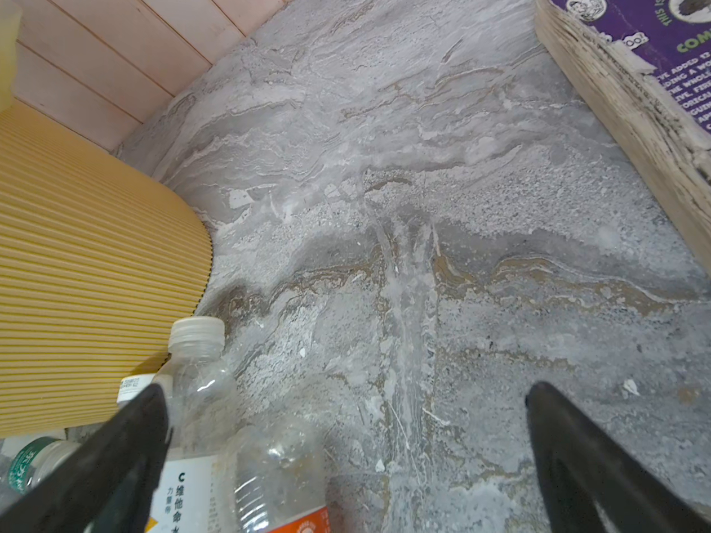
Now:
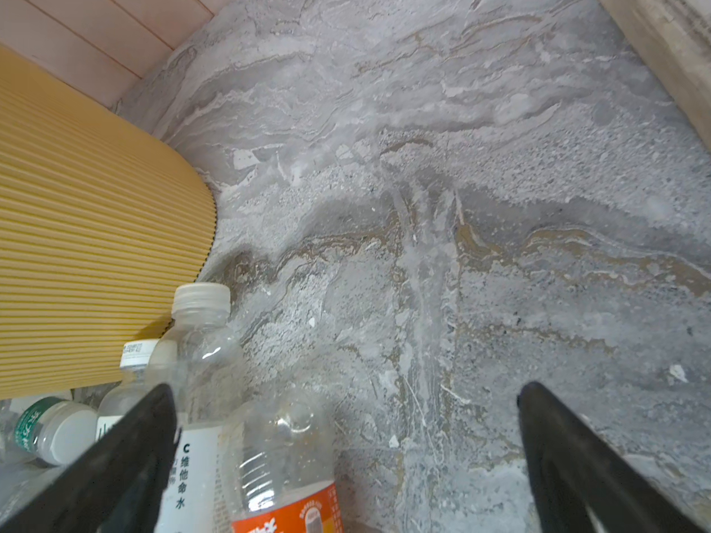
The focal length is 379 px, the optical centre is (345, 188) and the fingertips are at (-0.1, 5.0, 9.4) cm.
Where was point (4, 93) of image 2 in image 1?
[22, 144]
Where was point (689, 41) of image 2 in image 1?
[622, 93]
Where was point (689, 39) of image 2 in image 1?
[621, 91]
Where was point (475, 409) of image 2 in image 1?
[454, 430]
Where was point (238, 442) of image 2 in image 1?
[232, 472]
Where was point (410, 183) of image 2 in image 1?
[392, 218]
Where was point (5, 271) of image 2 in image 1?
[13, 309]
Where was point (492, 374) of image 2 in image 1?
[468, 395]
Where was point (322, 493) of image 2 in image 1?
[315, 515]
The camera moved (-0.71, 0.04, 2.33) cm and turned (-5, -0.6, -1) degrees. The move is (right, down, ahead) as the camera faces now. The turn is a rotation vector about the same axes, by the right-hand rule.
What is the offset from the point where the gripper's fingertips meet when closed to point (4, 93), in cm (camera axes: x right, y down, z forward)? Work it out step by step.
Match in image 1: (22, 144)
Lens distortion: small
Corrected for the turn = (22, 144) rotated by (5, 0.6, 1) degrees = (25, 105)
Parallax in x = 25 - 4 = 21 px
Pixels from centre = 25 - 345 = -320 px
Depth = (focal length × move right - pixels from centre × move ahead) / parallax = (379 × (-0.71) - (-320) × 2.33) / 21 = (-269.09 - (-745.6)) / 21 = 476.51 / 21 = 22.7 cm
Right of the camera ≈ -20.4 cm
Down from the camera ≈ -5.4 cm
Offset = (right, down, depth) - fingertips = (-20.4, -5.4, 22.7) - (-0.1, 5.0, 9.4) = (-20.3, -10.4, 13.3) cm
Between the fingers? no
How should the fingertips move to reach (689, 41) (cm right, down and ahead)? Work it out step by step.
Match in image 1: (622, 93)
Lens distortion: small
Corrected for the turn = (622, 93) rotated by (5, 0.6, 1) degrees = (637, 61)
Parallax in x = 637 - 689 = -52 px
Pixels from centre = 637 - 345 = 292 px
Depth = (focal length × move right - pixels from centre × move ahead) / parallax = (379 × (-0.71) - 292 × 2.33) / (-52) = (-269.09 - 680.36) / (-52) = -949.45 / (-52) = 18.3 cm
Right of the camera ≈ 16.8 cm
Down from the camera ≈ -6.6 cm
Offset = (right, down, depth) - fingertips = (16.8, -6.6, 18.3) - (-0.1, 5.0, 9.4) = (16.9, -11.6, 8.9) cm
Between the fingers? no
